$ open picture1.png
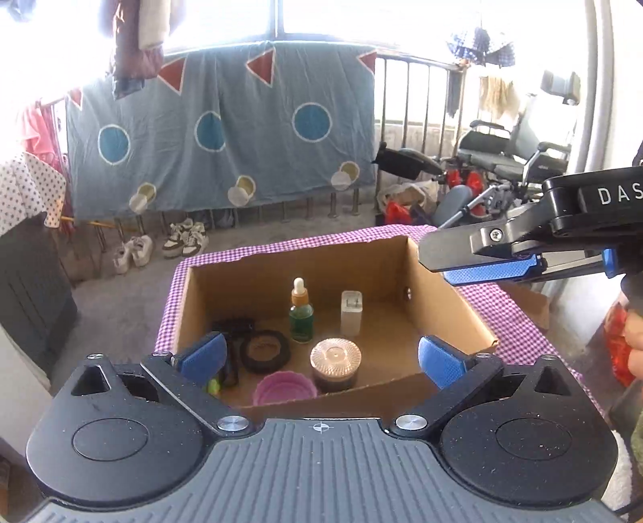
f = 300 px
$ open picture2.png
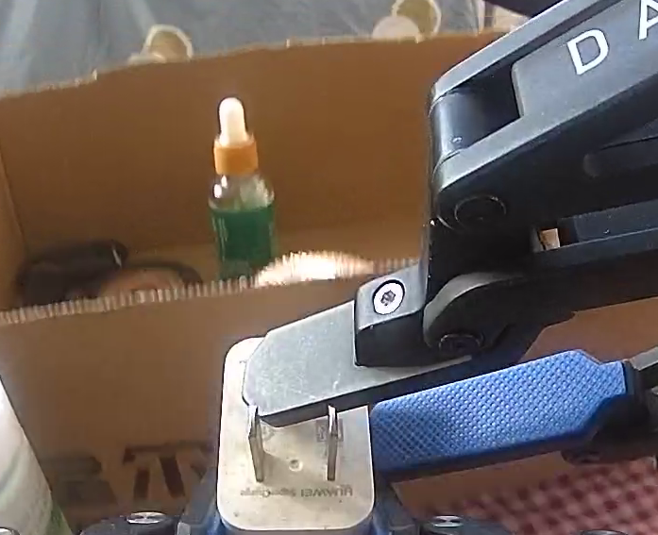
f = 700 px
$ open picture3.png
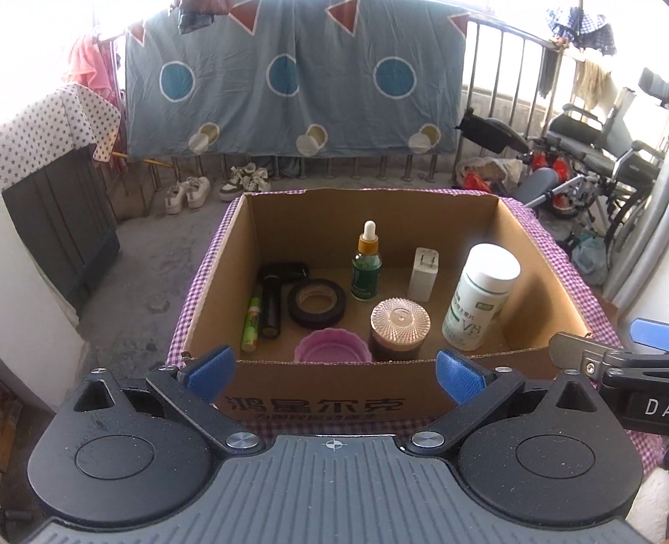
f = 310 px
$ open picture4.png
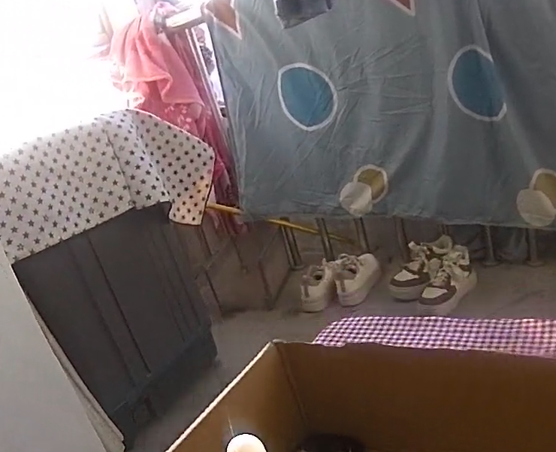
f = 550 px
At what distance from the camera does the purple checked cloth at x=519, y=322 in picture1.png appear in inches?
about 16.1 in
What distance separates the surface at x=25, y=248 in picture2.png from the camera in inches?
about 14.5 in
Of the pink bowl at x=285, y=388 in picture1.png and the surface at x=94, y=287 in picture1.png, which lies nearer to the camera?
the pink bowl at x=285, y=388 in picture1.png
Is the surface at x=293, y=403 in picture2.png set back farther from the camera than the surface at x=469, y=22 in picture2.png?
no
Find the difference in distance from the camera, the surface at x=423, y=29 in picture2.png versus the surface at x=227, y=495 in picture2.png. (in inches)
about 57.8 in
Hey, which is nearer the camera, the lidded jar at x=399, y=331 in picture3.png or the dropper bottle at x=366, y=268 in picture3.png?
the lidded jar
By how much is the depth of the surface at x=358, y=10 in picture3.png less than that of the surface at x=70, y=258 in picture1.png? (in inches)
9.7 in
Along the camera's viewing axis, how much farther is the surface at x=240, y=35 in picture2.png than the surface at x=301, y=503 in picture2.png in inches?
about 55.1 in
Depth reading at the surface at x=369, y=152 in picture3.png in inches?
about 58.9 in
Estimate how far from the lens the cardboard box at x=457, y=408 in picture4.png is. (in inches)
about 14.8 in
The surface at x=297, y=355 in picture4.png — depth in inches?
about 17.5 in
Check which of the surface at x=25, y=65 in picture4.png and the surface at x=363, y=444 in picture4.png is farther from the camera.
the surface at x=25, y=65 in picture4.png
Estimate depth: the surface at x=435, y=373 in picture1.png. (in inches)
about 4.3 in
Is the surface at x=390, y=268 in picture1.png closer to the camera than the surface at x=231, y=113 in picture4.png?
yes
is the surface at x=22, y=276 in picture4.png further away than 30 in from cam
yes
